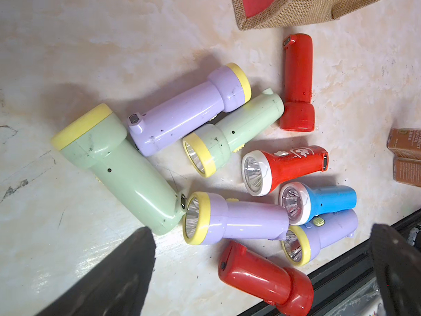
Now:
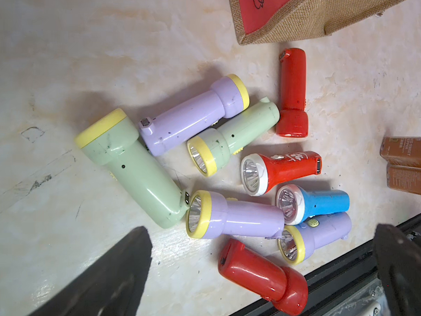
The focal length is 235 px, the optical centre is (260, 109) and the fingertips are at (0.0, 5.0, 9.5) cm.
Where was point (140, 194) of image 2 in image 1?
[130, 199]
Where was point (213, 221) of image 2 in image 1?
[213, 226]
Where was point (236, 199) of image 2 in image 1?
[237, 199]
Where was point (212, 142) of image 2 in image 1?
[211, 140]
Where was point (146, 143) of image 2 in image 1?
[135, 143]
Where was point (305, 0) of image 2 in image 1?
out of view
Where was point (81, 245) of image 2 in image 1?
[67, 255]
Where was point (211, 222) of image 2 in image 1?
[210, 227]
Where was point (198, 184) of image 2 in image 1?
[195, 184]
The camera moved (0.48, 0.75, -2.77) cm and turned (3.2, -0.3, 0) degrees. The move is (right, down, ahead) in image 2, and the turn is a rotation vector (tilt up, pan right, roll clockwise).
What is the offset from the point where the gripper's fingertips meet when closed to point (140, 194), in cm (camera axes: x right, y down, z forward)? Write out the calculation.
Same point in image 1: (130, 199)
Lens distortion: small
Corrected for the turn = (130, 199) rotated by (-3.2, 0.3, 0) degrees = (129, 214)
Shift in y = 214 − 194 = 20 px
Pixels from centre = 214 − 109 = 105 px
Depth = (focal length × move down − pixels from centre × move ahead) ÷ shift = (235 × 0.75 − 105 × (-2.77)) ÷ 20 = (176.25 − (-290.85)) ÷ 20 = 467.1 ÷ 20 = 23.4 cm
Right of the camera ≈ -11.9 cm
Down from the camera ≈ 7.9 cm
Offset = (right, down, depth) − fingertips = (-11.9, 7.9, 23.4) − (0.0, 5.0, 9.5) = (-11.9, 2.9, 13.9) cm
Between the fingers? no
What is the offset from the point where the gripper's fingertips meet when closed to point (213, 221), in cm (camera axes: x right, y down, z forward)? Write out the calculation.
Same point in image 1: (213, 226)
Lens distortion: small
Corrected for the turn = (213, 226) rotated by (-3.2, 0.3, 0) degrees = (213, 243)
Shift in y = 243 − 221 = 22 px
Pixels from centre = 243 − 109 = 134 px
Depth = (focal length × move down − pixels from centre × move ahead) ÷ shift = (235 × 0.75 − 134 × (-2.77)) ÷ 22 = (176.25 − (-371.18)) ÷ 22 = 547.43 ÷ 22 = 24.9 cm
Right of the camera ≈ -5.0 cm
Down from the camera ≈ 11.1 cm
Offset = (right, down, depth) − fingertips = (-5.0, 11.1, 24.9) − (0.0, 5.0, 9.5) = (-5.0, 6.1, 15.4) cm
Between the fingers? no
